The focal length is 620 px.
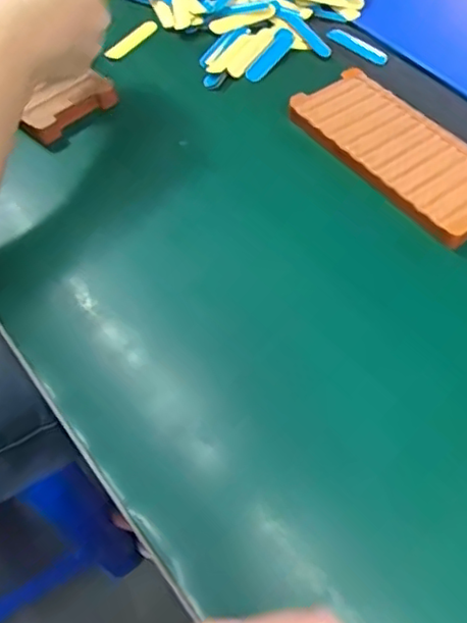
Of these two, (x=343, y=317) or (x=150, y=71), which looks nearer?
(x=343, y=317)

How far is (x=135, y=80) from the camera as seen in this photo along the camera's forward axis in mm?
529

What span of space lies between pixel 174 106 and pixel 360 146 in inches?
6.23

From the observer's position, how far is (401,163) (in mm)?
427

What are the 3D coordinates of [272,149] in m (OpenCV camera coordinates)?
(0.029, -0.119, 0.443)

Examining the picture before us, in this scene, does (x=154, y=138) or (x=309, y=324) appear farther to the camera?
(x=154, y=138)

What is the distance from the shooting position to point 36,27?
0.37 m

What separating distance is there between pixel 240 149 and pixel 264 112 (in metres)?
0.05

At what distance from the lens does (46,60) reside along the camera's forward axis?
14.83 inches

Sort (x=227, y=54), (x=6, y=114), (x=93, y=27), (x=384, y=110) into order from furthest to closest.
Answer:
(x=227, y=54) > (x=384, y=110) > (x=93, y=27) > (x=6, y=114)

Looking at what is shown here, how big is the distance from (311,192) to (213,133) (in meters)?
0.10

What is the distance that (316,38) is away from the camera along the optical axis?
0.54m

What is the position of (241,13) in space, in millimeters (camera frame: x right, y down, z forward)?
(7, -280, 564)

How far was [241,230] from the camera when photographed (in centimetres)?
42.8

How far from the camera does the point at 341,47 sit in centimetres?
52.9

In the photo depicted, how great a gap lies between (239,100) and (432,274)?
0.21 meters

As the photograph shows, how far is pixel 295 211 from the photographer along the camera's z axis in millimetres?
424

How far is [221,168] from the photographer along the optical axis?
0.44 m

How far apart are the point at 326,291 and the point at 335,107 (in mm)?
151

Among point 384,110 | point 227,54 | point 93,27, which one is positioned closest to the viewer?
point 93,27

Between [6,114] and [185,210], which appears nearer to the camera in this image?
[6,114]

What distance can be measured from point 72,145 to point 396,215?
0.26m

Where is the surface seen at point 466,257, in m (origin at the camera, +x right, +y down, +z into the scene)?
(0.159, -0.037, 0.408)
